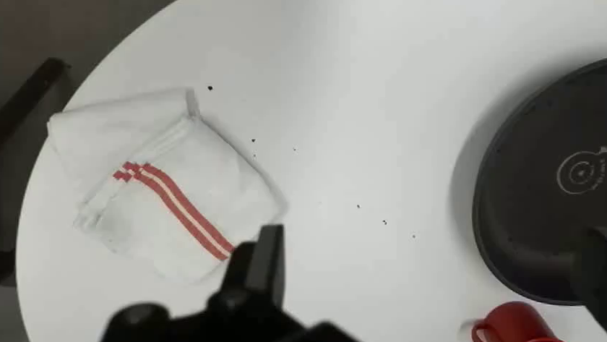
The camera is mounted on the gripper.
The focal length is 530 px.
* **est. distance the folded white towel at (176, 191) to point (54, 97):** 35.8 inches.
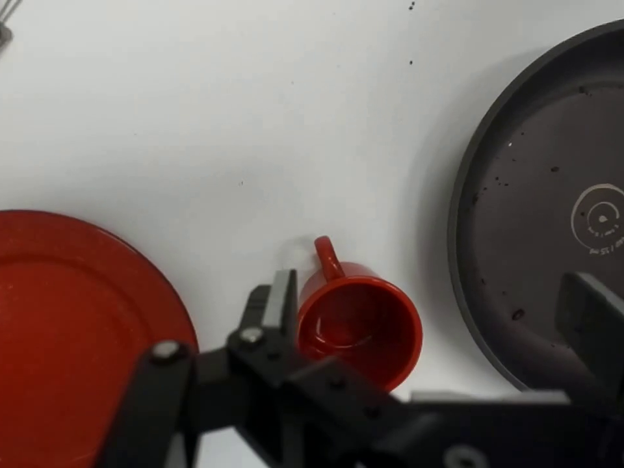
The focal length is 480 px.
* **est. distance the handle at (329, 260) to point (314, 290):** 1.1 inches.
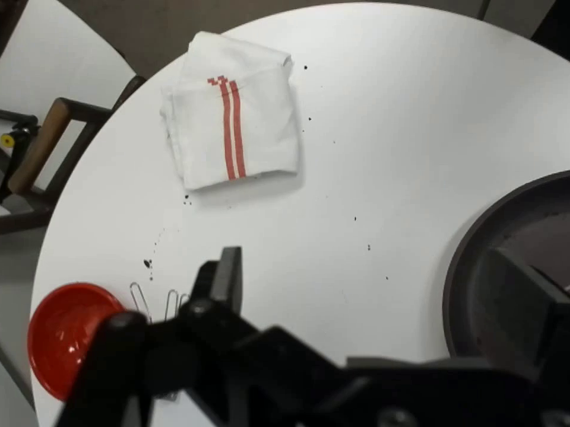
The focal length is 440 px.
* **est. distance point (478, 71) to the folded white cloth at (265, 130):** 11.1 inches.
